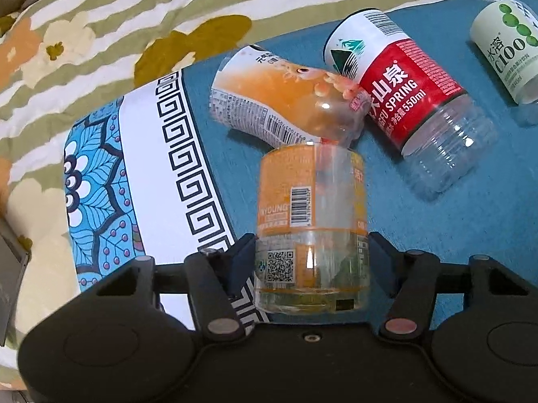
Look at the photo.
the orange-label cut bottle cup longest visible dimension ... 3.0 in
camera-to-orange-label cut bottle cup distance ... 4.7 in
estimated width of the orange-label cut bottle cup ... 2.0 in
